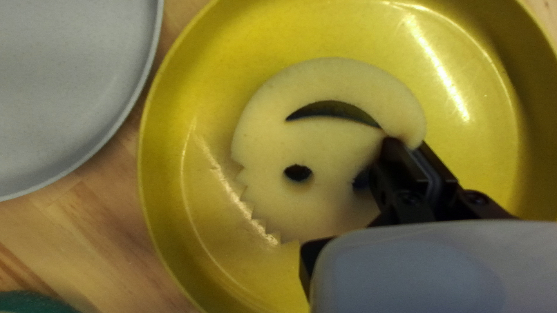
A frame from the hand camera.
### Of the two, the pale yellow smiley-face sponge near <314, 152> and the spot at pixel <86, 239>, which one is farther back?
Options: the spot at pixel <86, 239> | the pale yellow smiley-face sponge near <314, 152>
the spot at pixel <86, 239>

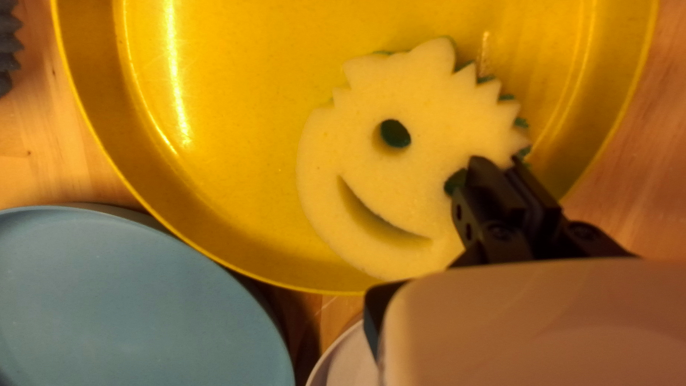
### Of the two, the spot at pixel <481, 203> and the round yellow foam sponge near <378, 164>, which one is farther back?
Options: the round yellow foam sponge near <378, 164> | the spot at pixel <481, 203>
the round yellow foam sponge near <378, 164>

